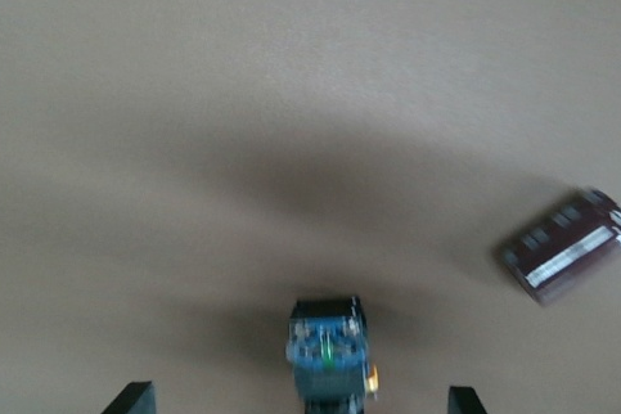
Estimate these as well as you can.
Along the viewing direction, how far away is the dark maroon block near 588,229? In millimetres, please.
215 millimetres
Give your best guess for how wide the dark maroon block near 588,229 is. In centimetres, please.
3.1 centimetres
